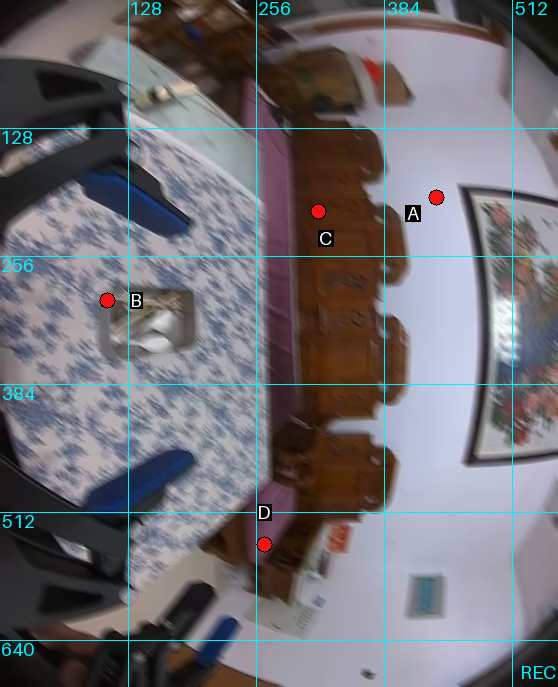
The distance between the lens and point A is 123.6 cm.
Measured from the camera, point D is 111.4 cm away.
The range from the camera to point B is 36.2 cm.
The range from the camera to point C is 147.1 cm.
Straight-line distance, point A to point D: 229.6 cm.
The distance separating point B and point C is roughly 146.0 cm.
